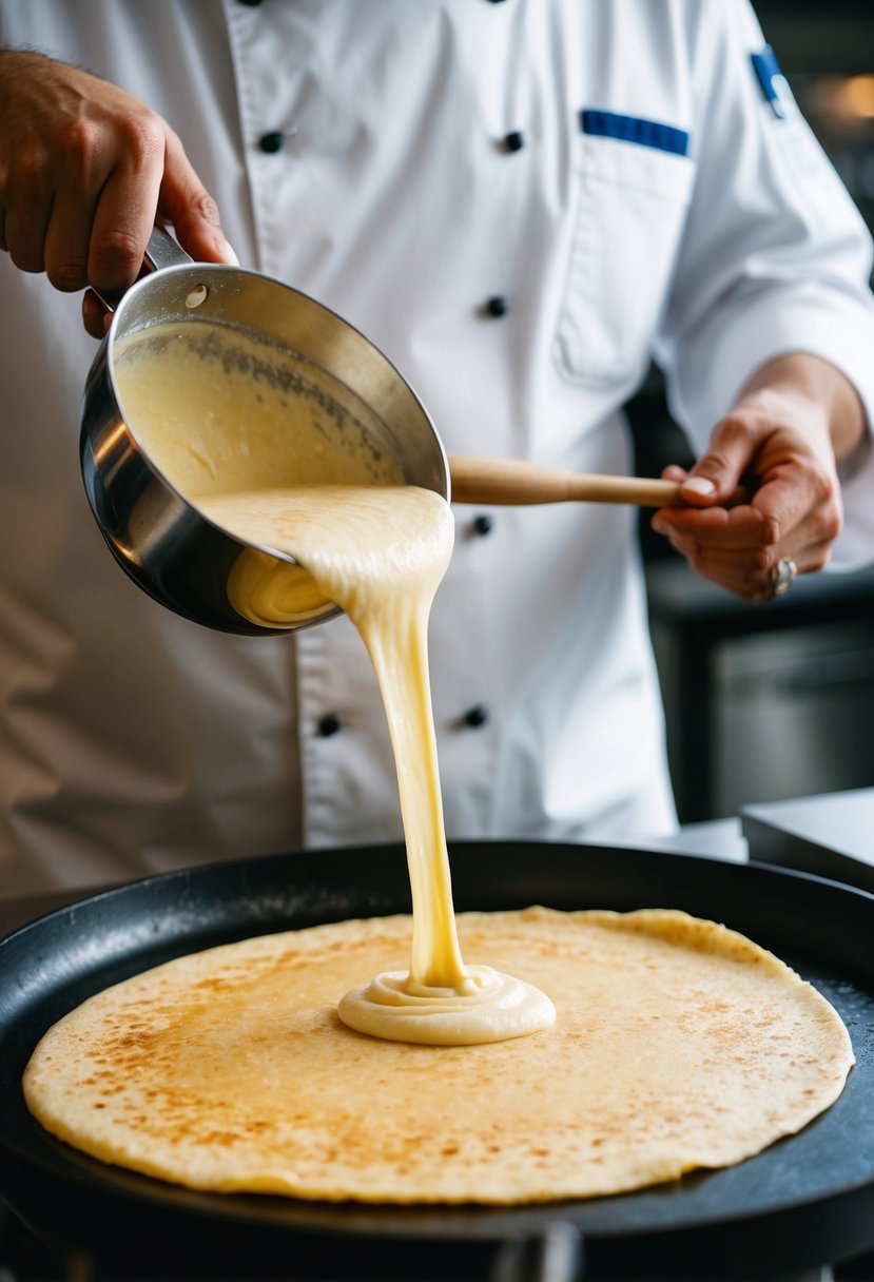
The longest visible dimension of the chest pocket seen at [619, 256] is 136 mm.
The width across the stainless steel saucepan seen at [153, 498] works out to 151 mm.
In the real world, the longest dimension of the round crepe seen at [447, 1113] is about 322 mm.
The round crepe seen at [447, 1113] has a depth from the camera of 768 mm.
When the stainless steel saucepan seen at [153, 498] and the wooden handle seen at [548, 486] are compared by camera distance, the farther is the wooden handle.
